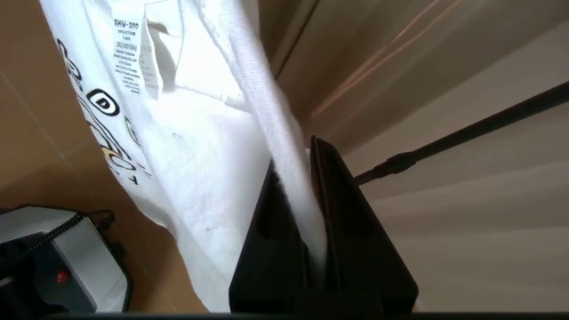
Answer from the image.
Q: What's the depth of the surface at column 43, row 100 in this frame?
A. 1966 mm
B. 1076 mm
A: B
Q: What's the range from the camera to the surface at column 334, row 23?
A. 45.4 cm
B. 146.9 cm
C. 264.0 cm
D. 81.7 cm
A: D
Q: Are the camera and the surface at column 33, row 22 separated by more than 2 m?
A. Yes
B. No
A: B
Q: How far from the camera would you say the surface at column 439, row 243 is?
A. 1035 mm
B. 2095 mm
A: A
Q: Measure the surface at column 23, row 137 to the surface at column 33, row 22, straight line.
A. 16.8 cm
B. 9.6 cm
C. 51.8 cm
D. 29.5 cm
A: C
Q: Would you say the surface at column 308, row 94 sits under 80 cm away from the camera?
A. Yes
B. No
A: B
